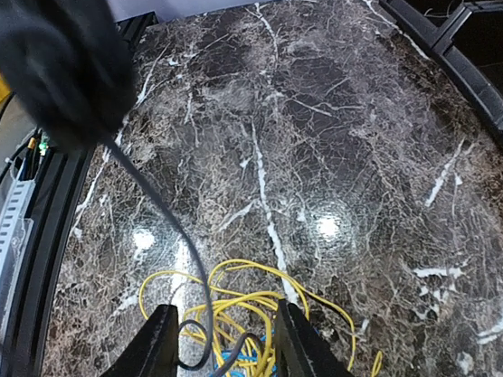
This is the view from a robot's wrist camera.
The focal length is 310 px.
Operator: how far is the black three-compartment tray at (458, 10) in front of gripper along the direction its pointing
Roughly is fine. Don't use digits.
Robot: two hundred seven millimetres
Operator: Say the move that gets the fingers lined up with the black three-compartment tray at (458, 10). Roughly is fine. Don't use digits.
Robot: right two hundred thirty-two millimetres; up one hundred twenty-seven millimetres
